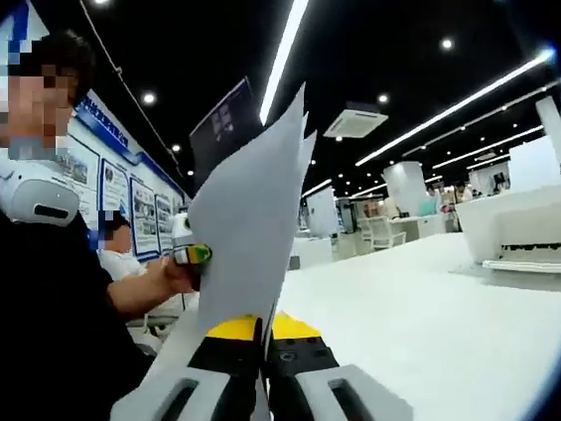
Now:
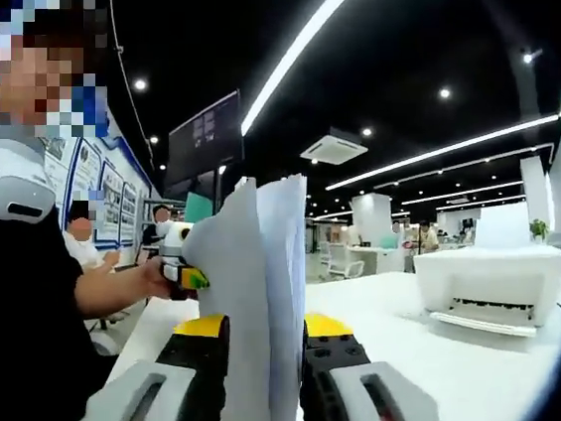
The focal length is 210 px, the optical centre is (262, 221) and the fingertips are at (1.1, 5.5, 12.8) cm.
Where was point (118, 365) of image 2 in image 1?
[152, 369]
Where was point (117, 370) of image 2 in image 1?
[150, 374]
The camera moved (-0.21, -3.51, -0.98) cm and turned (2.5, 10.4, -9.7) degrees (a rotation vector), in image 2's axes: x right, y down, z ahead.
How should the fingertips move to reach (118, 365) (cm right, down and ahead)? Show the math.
Match in image 1: (152, 369)
Lens distortion: too large to triangulate
Depth by eye ≈ 18.4 cm
Right of the camera ≈ -19.9 cm
Down from the camera ≈ 19.9 cm
Offset = (right, down, depth) - fingertips = (-19.9, 19.9, 18.4) - (1.1, 5.5, 12.8) = (-21.0, 14.4, 5.6) cm
Between the fingers? no
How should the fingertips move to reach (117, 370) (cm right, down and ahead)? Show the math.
Match in image 1: (150, 374)
Lens distortion: too large to triangulate
Depth by eye ≈ 17.2 cm
Right of the camera ≈ -19.2 cm
Down from the camera ≈ 19.8 cm
Offset = (right, down, depth) - fingertips = (-19.2, 19.8, 17.2) - (1.1, 5.5, 12.8) = (-20.3, 14.3, 4.4) cm
Between the fingers? no
